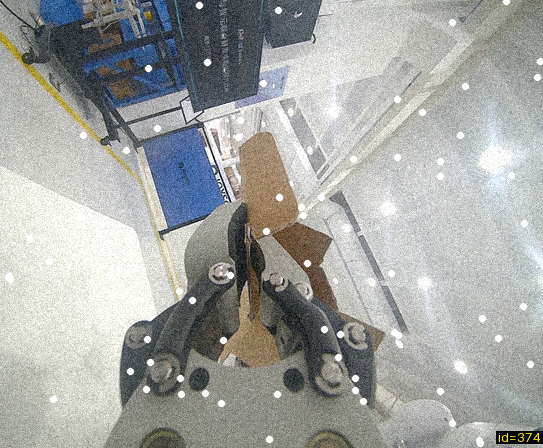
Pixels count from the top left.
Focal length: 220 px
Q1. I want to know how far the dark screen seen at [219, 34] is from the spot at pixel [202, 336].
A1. around 2.34 metres

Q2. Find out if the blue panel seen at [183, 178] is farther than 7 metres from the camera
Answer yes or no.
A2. no

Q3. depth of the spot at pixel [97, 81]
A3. around 1.78 metres

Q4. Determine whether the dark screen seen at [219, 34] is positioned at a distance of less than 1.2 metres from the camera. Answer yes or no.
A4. no

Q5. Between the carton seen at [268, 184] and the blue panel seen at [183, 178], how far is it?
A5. around 3.36 metres

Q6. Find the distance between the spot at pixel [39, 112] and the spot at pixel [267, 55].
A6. around 2.77 metres

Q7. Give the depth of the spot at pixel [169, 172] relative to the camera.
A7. around 3.14 metres

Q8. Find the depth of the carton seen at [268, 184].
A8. around 0.12 metres

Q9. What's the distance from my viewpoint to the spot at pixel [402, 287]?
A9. around 5.11 metres

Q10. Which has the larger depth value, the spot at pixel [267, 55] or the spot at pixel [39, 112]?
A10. the spot at pixel [267, 55]

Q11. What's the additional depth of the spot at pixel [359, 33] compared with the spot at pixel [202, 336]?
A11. around 3.07 metres

